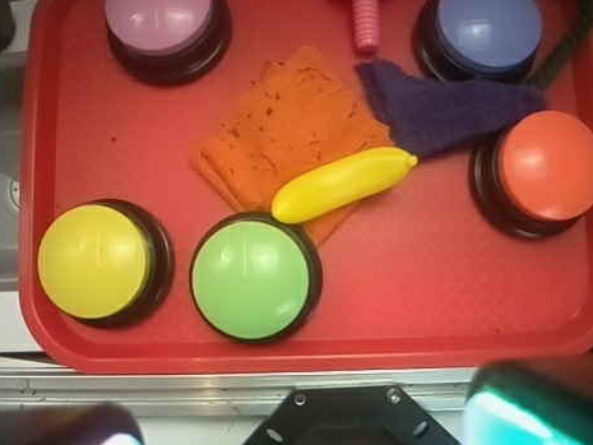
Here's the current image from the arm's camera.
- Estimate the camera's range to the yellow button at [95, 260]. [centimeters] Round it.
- Around 25 centimeters.
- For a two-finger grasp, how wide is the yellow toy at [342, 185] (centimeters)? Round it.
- Around 3 centimeters.
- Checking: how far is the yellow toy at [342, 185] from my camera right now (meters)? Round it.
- Around 0.25 meters.
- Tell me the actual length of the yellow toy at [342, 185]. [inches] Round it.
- Around 3 inches.
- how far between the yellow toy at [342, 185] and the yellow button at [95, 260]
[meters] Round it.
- Around 0.15 meters.
